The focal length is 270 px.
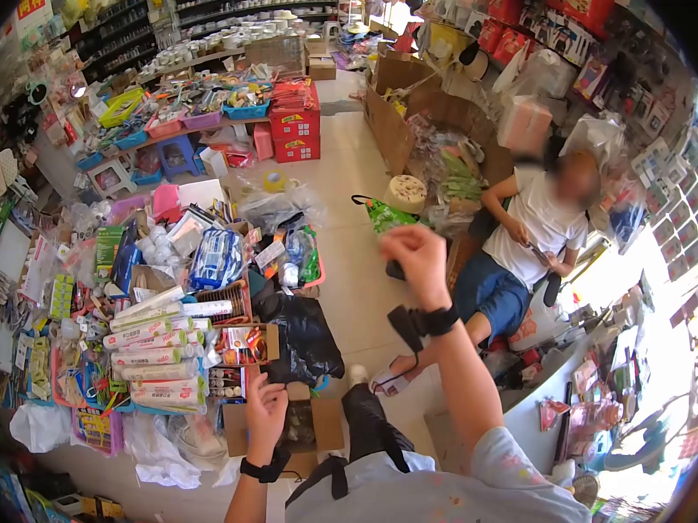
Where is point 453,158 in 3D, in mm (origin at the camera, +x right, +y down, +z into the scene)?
(745, -725, 1701)

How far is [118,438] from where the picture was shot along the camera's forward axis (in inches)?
28.80

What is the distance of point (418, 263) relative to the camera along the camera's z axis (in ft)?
1.13

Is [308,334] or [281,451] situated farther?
[308,334]

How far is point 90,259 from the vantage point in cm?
80.3

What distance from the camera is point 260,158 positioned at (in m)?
2.03

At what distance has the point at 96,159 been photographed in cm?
140.7

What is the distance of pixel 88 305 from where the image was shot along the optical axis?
2.661 ft

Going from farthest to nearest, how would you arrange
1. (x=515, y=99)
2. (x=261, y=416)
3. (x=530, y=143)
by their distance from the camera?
(x=530, y=143), (x=515, y=99), (x=261, y=416)

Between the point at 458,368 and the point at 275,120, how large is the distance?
1975 mm

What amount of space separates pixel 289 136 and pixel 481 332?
1827 millimetres

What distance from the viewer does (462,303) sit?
1.09 m

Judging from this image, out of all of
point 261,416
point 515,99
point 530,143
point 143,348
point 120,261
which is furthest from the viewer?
point 530,143

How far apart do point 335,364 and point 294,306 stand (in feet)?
1.07

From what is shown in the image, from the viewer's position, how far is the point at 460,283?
45.64 inches

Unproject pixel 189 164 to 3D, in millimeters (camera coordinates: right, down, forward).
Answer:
(-1375, -865, 1937)

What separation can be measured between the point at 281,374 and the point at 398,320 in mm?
820

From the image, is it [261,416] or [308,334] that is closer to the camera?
[261,416]

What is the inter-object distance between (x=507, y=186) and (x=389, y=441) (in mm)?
1207

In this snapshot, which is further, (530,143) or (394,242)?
(530,143)

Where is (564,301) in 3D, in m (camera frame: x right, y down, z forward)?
(1.404, 0.249, 1.309)

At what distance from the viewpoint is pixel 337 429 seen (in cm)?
95.4

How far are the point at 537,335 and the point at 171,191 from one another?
221.0 cm
